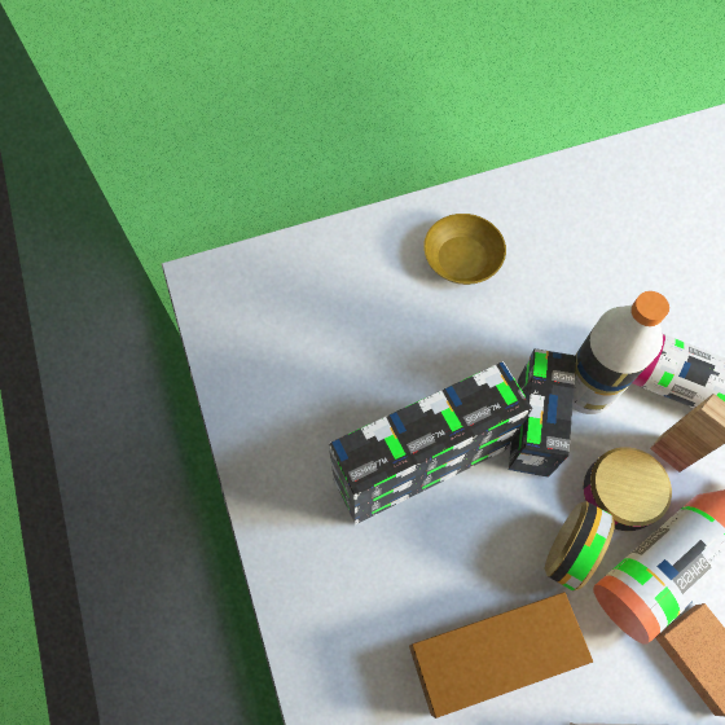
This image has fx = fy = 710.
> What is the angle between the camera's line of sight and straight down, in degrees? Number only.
24
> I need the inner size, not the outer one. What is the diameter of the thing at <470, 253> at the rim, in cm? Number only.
9.7
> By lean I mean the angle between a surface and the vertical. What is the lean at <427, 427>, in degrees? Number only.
90
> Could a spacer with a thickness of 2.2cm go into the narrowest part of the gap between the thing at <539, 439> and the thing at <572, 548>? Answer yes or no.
yes
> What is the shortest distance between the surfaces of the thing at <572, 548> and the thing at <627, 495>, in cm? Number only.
0.6
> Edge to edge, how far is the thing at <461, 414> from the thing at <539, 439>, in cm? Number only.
0.5
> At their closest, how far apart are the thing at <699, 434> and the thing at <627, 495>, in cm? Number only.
2.0
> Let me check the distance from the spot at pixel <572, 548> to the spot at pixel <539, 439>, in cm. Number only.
10.8
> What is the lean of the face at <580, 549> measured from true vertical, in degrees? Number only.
70
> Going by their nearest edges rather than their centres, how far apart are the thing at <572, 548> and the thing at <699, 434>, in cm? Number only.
11.0
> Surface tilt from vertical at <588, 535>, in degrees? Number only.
88
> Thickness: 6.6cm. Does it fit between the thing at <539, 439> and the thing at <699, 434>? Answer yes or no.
yes
